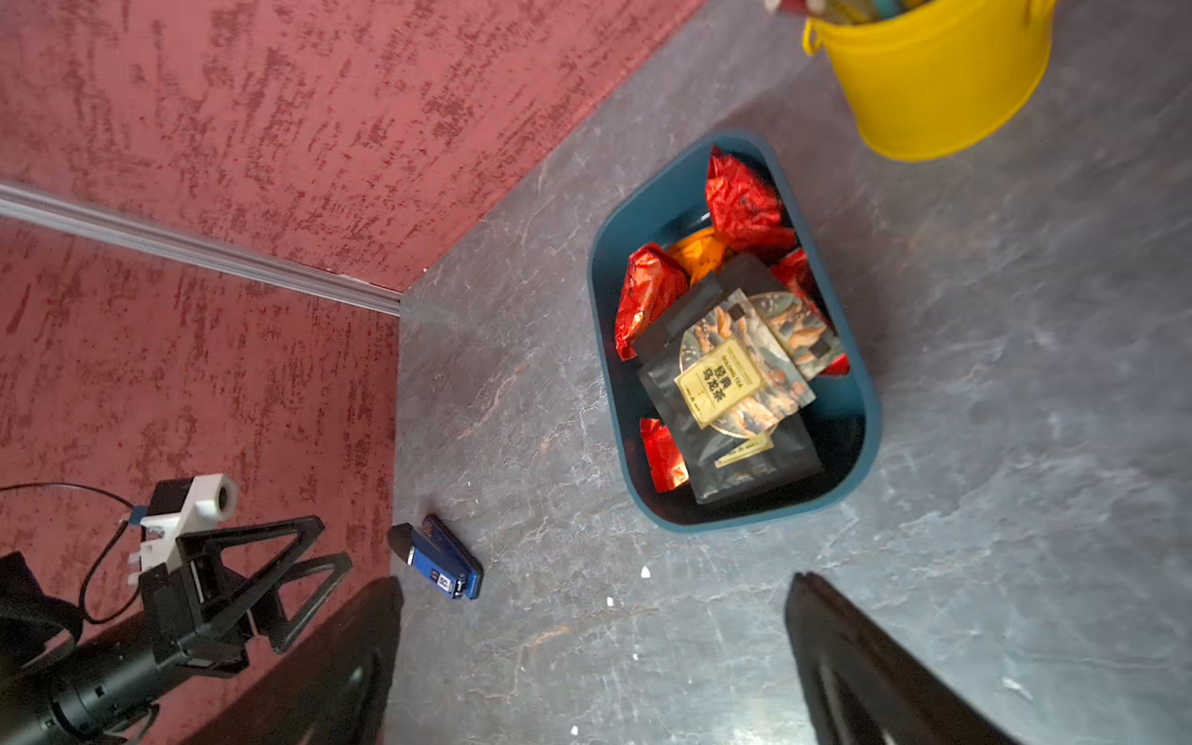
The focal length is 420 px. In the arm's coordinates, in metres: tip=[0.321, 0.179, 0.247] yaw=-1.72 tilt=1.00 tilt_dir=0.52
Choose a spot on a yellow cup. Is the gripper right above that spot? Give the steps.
Yellow cup: at (941, 71)
Going straight down, the gripper lands at: (857, 530)
Offset right in the picture ≈ 0.082 m
Offset up in the picture ≈ 0.206 m
Picture right, in the arm's axes = (cos(yaw), sin(yaw)) = (cos(-1.72), sin(-1.72)) = (-0.149, -0.989)
Picture up, in the arm's axes = (-sin(yaw), cos(yaw)) = (0.989, -0.149)
Move = offset right × picture right + offset up × picture up = 0.082 × (-0.149, -0.989) + 0.206 × (0.989, -0.149) = (0.192, -0.112) m
Target = tip + move = (0.321, 0.179) + (0.192, -0.112) = (0.513, 0.067) m
Distance to move = √(0.192² + (-0.112)²) = 0.222 m
Lined up (within 0.02 m)? 0.222 ≥ 0.02, so no
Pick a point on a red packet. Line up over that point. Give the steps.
Red packet: at (655, 277)
Going straight down, the gripper lands at: (857, 530)
Offset right in the picture ≈ -0.097 m
Offset up in the picture ≈ 0.168 m
Picture right, in the arm's axes = (cos(yaw), sin(yaw)) = (cos(-1.72), sin(-1.72)) = (-0.149, -0.989)
Picture up, in the arm's axes = (-sin(yaw), cos(yaw)) = (0.989, -0.149)
Move = offset right × picture right + offset up × picture up = -0.097 × (-0.149, -0.989) + 0.168 × (0.989, -0.149) = (0.181, 0.071) m
Target = tip + move = (0.321, 0.179) + (0.181, 0.071) = (0.502, 0.250) m
Distance to move = √(0.181² + 0.071²) = 0.194 m
Already lined up (within 0.02 m)? 0.194 ≥ 0.02, so no
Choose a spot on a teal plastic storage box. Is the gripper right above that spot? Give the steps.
Teal plastic storage box: at (664, 210)
Going straight down, the gripper lands at: (857, 530)
Offset right in the picture ≈ -0.098 m
Offset up in the picture ≈ 0.232 m
Picture right, in the arm's axes = (cos(yaw), sin(yaw)) = (cos(-1.72), sin(-1.72)) = (-0.149, -0.989)
Picture up, in the arm's axes = (-sin(yaw), cos(yaw)) = (0.989, -0.149)
Move = offset right × picture right + offset up × picture up = -0.098 × (-0.149, -0.989) + 0.232 × (0.989, -0.149) = (0.244, 0.062) m
Target = tip + move = (0.321, 0.179) + (0.244, 0.062) = (0.565, 0.241) m
Distance to move = √(0.244² + 0.062²) = 0.252 m
Lined up (within 0.02 m)? 0.252 ≥ 0.02, so no
